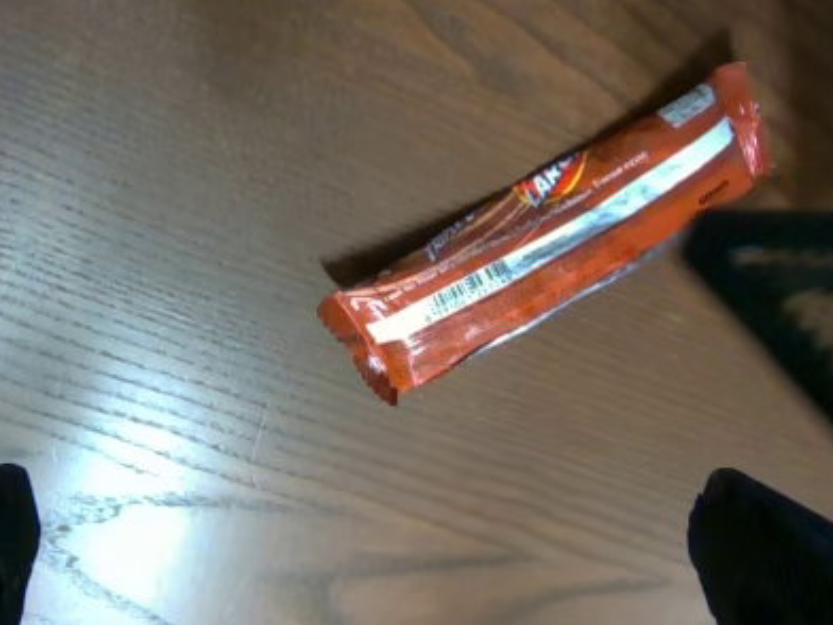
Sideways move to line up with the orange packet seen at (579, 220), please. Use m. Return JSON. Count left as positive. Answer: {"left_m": -0.078}
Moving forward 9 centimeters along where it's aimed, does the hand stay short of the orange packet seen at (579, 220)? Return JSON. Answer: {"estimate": true}
